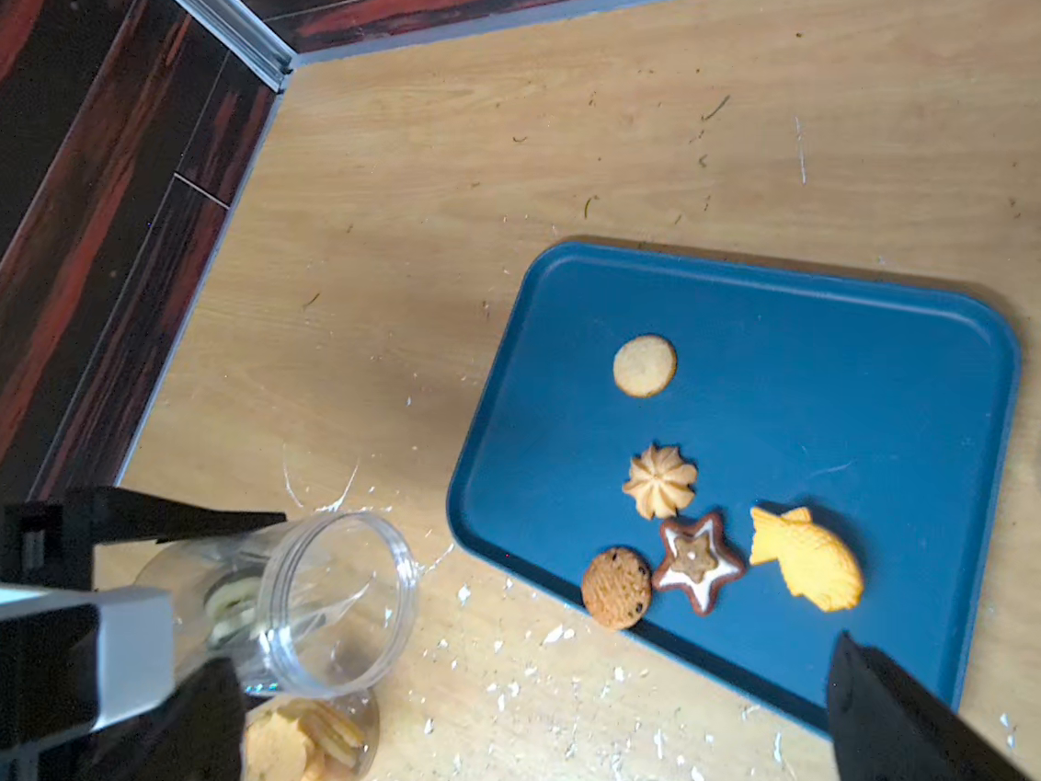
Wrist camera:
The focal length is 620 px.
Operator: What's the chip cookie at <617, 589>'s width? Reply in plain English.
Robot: Just about 41 mm.
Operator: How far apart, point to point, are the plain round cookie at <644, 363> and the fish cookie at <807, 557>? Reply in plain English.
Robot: Around 143 mm, point to point.
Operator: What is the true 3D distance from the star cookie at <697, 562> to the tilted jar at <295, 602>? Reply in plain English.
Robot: Approximately 216 mm.
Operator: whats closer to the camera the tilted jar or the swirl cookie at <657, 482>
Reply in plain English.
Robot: The tilted jar sits closer.
